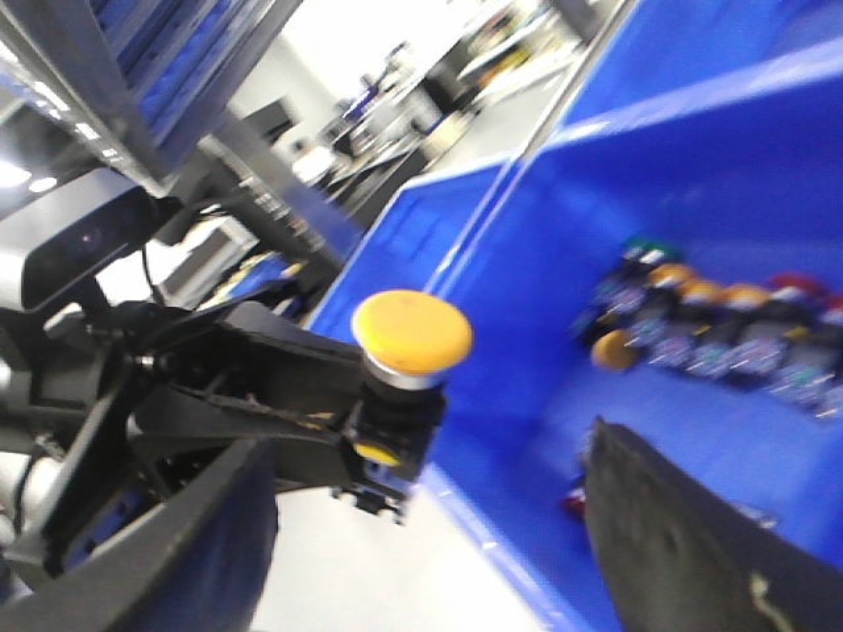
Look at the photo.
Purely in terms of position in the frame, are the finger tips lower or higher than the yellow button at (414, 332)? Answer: Lower
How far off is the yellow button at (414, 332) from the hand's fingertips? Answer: About 8.9 cm
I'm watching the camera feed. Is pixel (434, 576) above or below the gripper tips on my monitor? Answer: Below
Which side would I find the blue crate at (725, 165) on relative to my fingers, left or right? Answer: Right
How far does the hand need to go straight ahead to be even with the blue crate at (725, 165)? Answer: About 38.7 cm
